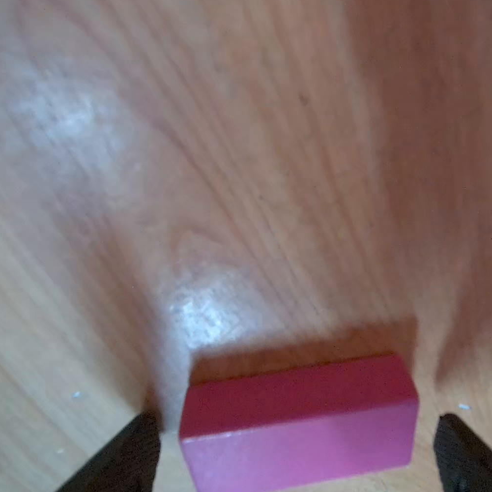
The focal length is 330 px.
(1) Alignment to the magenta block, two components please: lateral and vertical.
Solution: Left by 0.0cm, then up by 1.4cm
